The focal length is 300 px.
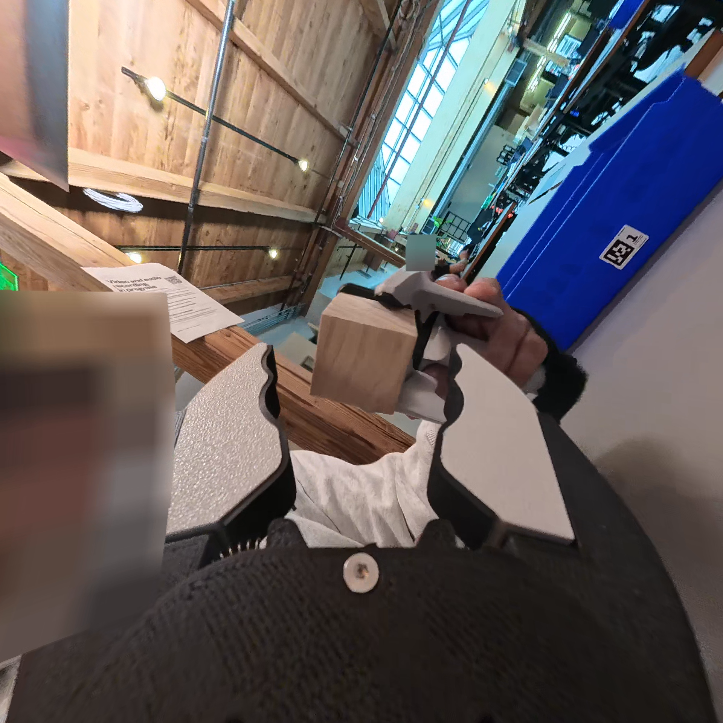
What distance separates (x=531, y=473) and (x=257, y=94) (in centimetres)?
419.1

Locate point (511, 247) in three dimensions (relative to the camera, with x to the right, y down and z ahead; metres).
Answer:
(0.580, -0.440, 1.171)

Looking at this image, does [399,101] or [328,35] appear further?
[399,101]

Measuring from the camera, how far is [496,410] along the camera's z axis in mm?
89

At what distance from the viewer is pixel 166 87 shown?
2331 mm

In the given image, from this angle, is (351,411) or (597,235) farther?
(351,411)

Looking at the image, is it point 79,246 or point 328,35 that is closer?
point 79,246

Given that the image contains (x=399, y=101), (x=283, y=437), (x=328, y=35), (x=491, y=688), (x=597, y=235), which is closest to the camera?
(x=491, y=688)

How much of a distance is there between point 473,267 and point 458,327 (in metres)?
2.918

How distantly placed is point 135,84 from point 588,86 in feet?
12.010

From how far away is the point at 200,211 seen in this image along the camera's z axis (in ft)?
10.657

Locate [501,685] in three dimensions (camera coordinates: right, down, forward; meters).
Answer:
(0.018, 0.042, 0.039)

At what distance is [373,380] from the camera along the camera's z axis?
5.06 inches

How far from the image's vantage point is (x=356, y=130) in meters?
4.586

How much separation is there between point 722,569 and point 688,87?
411mm

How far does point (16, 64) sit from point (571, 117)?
16.029ft

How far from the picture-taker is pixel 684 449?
192 millimetres

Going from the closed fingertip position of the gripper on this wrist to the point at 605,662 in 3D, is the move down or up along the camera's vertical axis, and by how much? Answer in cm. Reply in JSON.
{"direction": "down", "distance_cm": 4.8}

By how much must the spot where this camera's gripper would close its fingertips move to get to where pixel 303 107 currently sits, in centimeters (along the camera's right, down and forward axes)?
(-71.0, -310.8, 358.1)

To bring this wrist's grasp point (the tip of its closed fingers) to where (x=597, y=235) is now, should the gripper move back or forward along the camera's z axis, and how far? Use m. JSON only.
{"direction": "forward", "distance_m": 0.199}

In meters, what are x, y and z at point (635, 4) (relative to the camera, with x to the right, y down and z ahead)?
(1.977, -2.577, 2.189)

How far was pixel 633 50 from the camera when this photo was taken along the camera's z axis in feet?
8.026

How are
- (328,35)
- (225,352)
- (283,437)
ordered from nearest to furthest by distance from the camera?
1. (283,437)
2. (225,352)
3. (328,35)

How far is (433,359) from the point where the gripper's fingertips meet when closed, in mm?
87

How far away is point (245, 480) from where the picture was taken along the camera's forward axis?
0.225 ft

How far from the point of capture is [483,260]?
2.874m

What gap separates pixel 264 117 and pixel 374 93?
2.034 meters
